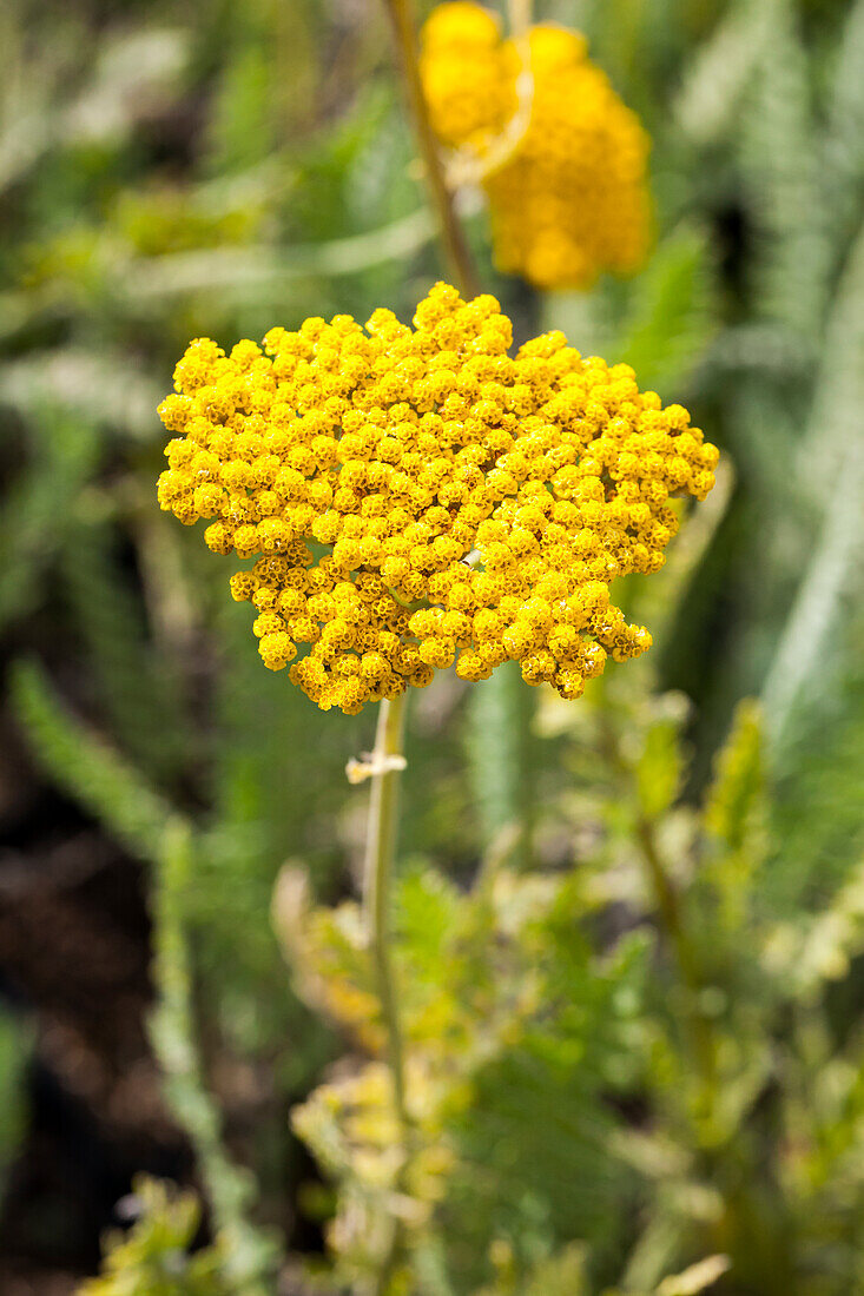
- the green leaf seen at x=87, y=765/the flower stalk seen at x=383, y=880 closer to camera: The flower stalk
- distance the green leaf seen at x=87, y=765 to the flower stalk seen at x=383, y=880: 0.143 meters
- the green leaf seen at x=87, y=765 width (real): 0.015 meters
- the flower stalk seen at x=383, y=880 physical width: 0.004 meters
